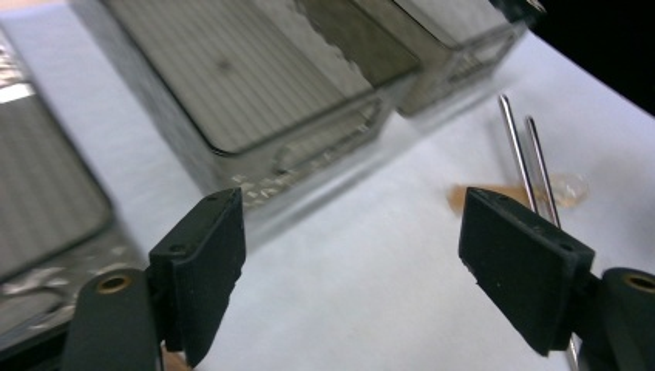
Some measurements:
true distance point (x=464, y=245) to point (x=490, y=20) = 13.5 inches.
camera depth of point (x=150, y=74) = 7.0 inches.
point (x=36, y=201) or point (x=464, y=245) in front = Point (x=464, y=245).
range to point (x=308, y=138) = 7.5 inches.
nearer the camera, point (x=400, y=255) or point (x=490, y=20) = Point (x=400, y=255).
